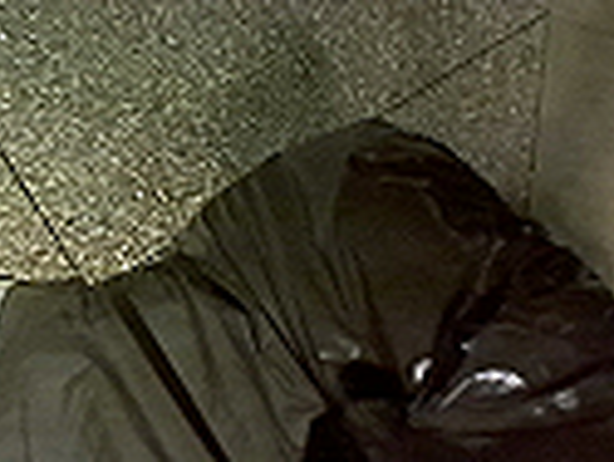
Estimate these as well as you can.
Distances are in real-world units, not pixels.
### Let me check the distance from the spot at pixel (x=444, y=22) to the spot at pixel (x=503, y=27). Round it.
The spot at pixel (x=444, y=22) and the spot at pixel (x=503, y=27) are 16 cm apart.

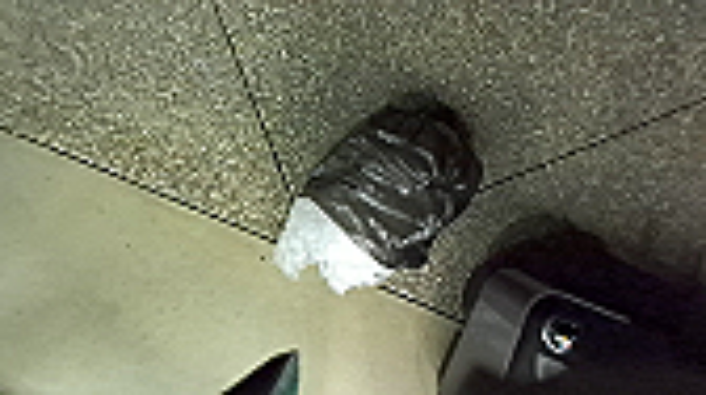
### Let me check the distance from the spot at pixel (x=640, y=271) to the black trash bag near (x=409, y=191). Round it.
The spot at pixel (x=640, y=271) and the black trash bag near (x=409, y=191) are 61 cm apart.

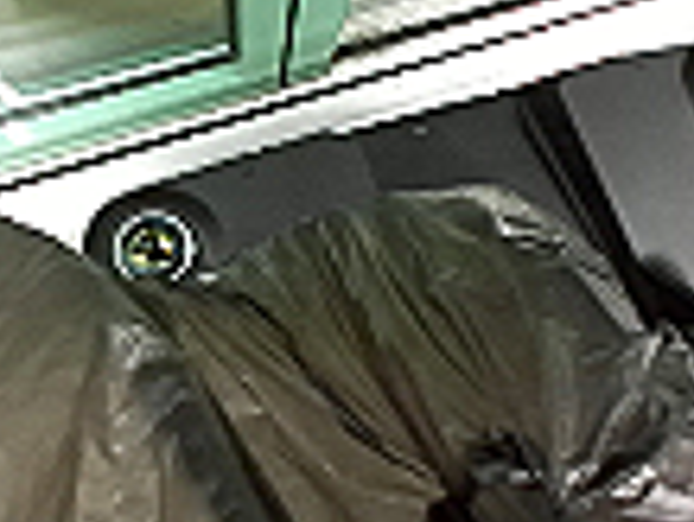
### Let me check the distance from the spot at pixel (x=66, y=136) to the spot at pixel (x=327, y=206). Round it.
The spot at pixel (x=66, y=136) and the spot at pixel (x=327, y=206) are 41 cm apart.

